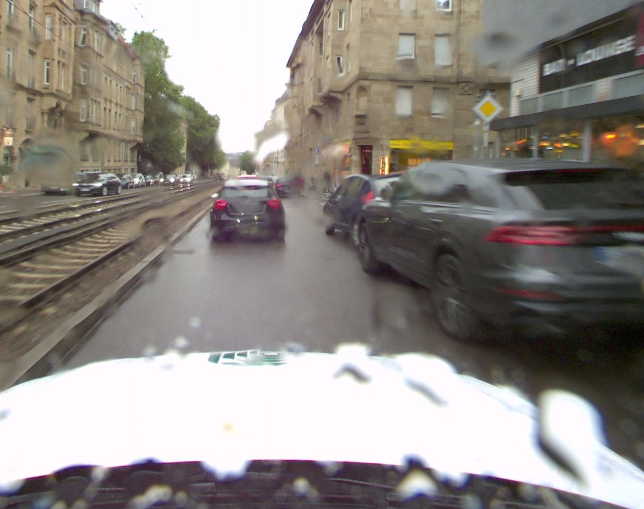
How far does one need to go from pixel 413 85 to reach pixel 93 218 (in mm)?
21704

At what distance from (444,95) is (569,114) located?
20292 millimetres

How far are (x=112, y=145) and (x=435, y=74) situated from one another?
40.1 metres

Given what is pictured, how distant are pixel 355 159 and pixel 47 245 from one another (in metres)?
23.4

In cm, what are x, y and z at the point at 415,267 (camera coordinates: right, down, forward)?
(98, 11, 558)

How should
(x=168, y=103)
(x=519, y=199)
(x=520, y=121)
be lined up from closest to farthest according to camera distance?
1. (x=519, y=199)
2. (x=520, y=121)
3. (x=168, y=103)

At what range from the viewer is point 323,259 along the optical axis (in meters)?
8.57

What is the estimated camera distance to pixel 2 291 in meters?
5.89

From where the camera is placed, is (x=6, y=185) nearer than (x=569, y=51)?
No

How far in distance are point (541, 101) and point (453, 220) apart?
8.92 meters

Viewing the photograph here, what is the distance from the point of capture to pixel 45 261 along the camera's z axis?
7668 mm

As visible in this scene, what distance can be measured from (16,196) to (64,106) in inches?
490

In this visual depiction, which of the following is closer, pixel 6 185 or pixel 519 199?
pixel 519 199

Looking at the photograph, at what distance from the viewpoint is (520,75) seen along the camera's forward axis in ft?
41.4

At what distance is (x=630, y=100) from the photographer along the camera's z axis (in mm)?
8763

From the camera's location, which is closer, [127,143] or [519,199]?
[519,199]

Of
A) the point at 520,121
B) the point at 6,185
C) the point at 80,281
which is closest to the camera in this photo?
the point at 80,281

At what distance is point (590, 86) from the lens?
1040cm

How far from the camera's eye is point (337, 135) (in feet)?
115

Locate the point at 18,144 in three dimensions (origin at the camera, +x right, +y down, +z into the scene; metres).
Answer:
(-21.33, -7.38, 29.31)

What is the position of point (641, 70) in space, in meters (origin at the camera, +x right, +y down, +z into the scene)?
(5.61, -3.32, 9.12)

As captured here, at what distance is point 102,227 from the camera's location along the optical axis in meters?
12.1

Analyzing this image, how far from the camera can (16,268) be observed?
23.0ft
